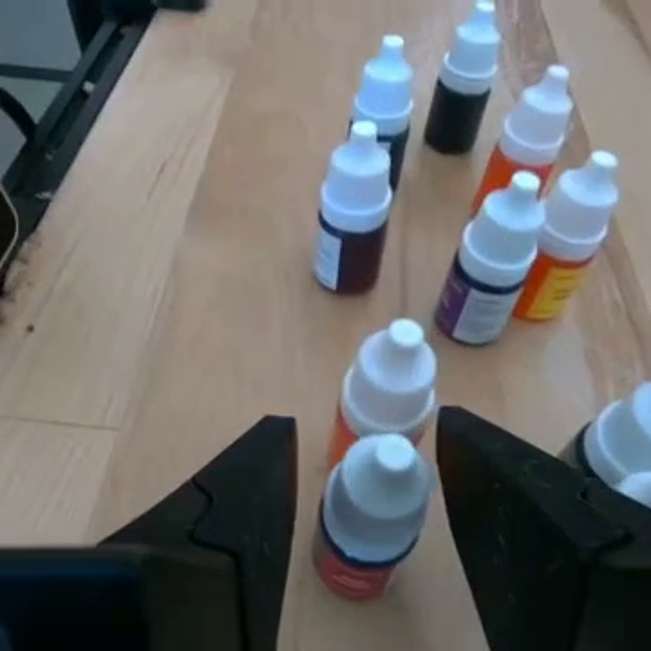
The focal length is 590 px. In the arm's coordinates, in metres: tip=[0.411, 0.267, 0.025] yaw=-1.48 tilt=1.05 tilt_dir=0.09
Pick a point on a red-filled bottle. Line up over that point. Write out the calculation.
Red-filled bottle: pixel (367, 516)
Where the gripper would land: (368, 427)
Error right in the image ~ -0.002 m
Error up in the image ~ -0.018 m
Image right, in the arm's axes = (cos(yaw), sin(yaw)) = (cos(-1.48), sin(-1.48)) = (0.091, -0.996)
Image up, in the arm's axes = (-sin(yaw), cos(yaw)) = (0.996, 0.091)
Move = error right * image right + error up * image up = -0.002 * (0.091, -0.996) + (-0.018) * (0.996, 0.091) = (-0.018, 0.000) m
Target = tip + move = (0.411, 0.267) + (-0.018, 0.000) = (0.393, 0.267) m
Distance to move = sqrt((-0.018)**2 + 0.000**2) = 0.018 m
Lined up to begin with (within 0.02 m)? 0.018 < 0.02, so yes
